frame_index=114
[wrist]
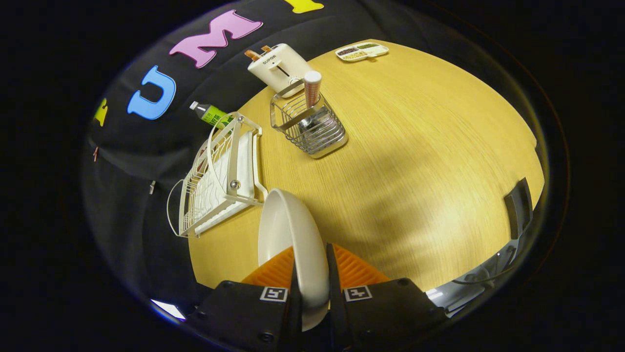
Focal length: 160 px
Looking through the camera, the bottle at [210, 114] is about 38.0 centimeters away.
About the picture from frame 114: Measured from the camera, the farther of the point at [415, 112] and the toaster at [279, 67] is the toaster at [279, 67].
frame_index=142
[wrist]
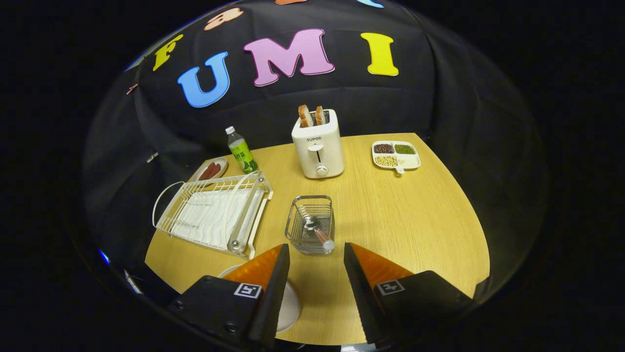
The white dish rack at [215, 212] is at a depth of 42.7 centimeters.
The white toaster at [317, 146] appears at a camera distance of 38.1 centimeters.
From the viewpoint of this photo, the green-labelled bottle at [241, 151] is 48.9 centimeters away.
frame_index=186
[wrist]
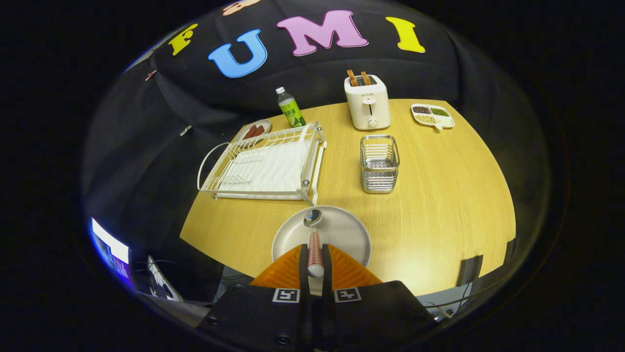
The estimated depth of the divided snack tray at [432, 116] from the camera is 40.7 centimeters.
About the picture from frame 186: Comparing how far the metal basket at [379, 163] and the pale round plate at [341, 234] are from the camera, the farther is the metal basket.
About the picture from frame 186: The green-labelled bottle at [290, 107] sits 50.5 centimeters from the camera.
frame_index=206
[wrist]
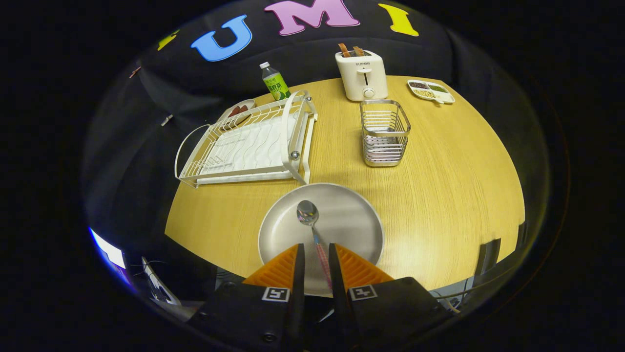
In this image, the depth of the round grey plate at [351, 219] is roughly 24.1 centimeters.
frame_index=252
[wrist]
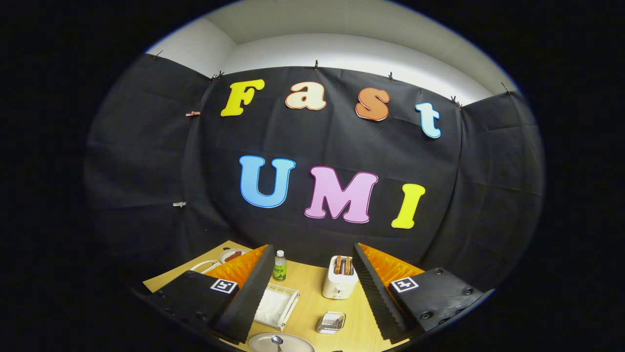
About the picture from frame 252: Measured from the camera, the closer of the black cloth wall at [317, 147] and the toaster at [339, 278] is the toaster.
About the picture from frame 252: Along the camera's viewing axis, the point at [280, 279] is 59.0 centimeters out.
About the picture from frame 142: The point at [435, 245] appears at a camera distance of 23.5 centimeters.
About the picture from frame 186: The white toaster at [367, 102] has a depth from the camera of 37.4 centimeters.
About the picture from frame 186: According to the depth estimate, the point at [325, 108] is 67.5 centimeters from the camera.
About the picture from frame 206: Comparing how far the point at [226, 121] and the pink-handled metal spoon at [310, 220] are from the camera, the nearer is the pink-handled metal spoon at [310, 220].
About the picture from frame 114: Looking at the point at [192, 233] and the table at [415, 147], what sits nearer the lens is the table at [415, 147].
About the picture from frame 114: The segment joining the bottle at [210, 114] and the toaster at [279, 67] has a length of 27.9 centimeters.
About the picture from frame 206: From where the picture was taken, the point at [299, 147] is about 33.8 centimeters away.
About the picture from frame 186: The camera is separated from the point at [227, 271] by 113.5 centimeters.
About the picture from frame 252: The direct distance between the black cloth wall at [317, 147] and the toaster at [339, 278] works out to 72.6 centimeters.
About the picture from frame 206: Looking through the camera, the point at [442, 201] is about 20.8 centimeters away.
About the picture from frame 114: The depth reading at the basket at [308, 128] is 19.0 centimeters.
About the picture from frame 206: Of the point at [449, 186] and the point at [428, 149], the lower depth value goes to the point at [449, 186].
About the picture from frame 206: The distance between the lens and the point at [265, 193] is 33.2 centimeters.
